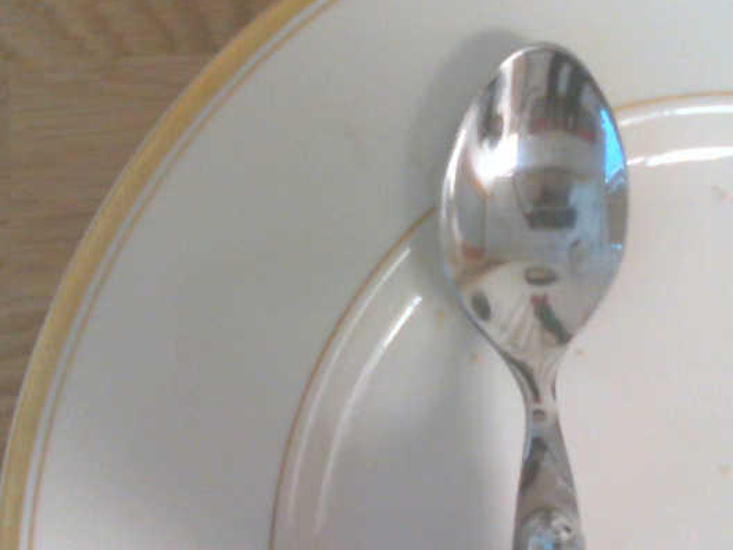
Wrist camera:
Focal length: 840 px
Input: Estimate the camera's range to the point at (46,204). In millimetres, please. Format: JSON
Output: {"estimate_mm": 155}
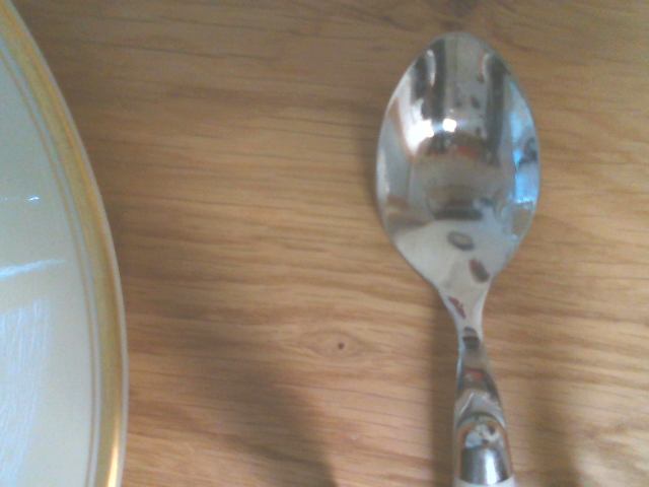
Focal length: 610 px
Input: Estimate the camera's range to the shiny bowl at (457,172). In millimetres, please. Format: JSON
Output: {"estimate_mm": 119}
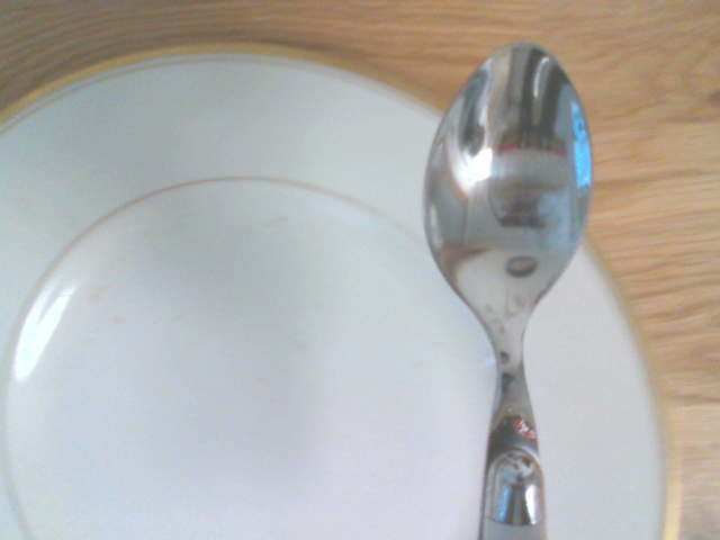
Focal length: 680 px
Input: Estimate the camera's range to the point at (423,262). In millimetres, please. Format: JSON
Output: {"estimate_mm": 231}
